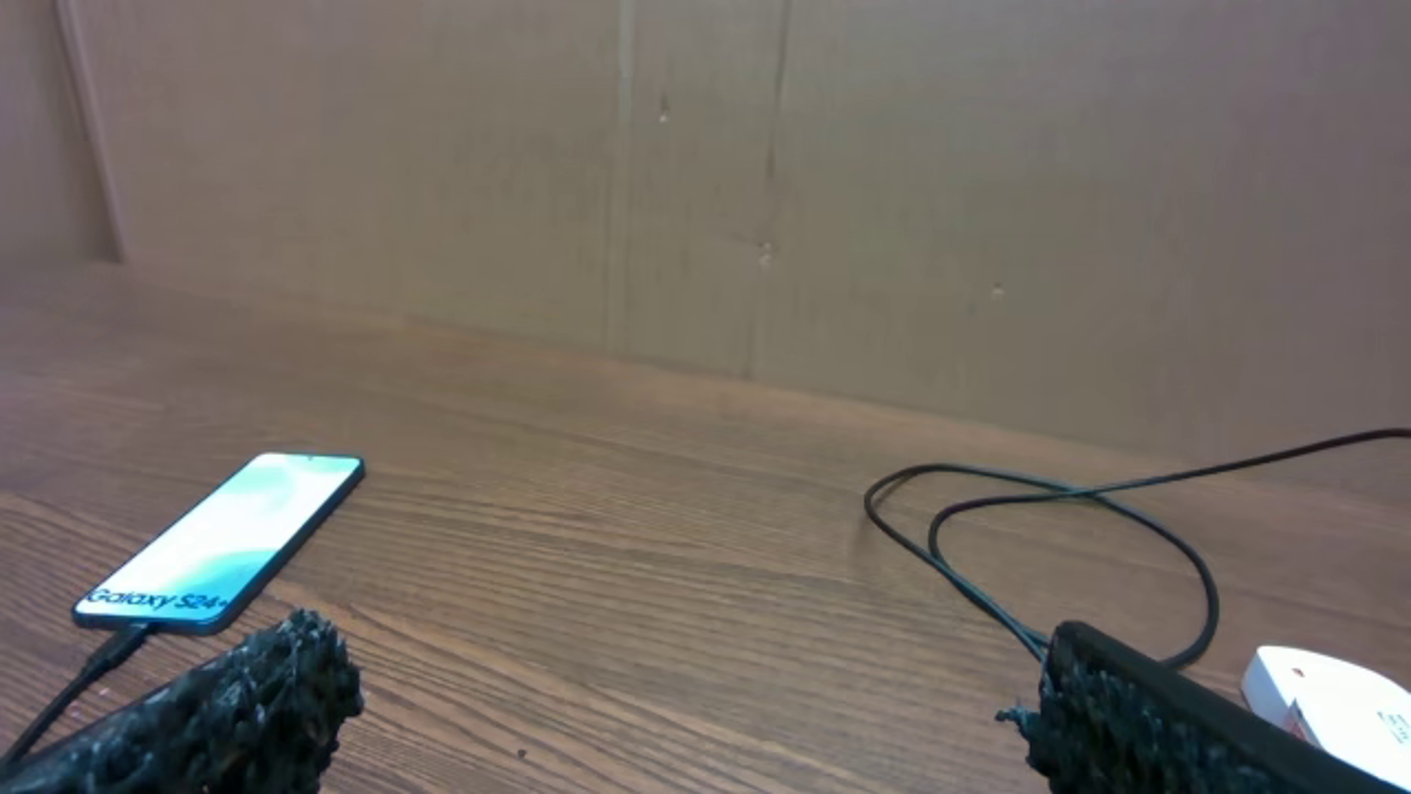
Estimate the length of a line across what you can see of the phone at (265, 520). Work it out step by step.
Physical size ≈ 15.4 cm
Endpoints: (144, 620), (343, 457)
Size in pixels = sqrt((343 - 144)^2 + (620 - 457)^2) = 257 px
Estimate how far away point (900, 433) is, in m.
0.569
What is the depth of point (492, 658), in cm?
34.1
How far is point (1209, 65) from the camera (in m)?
0.462
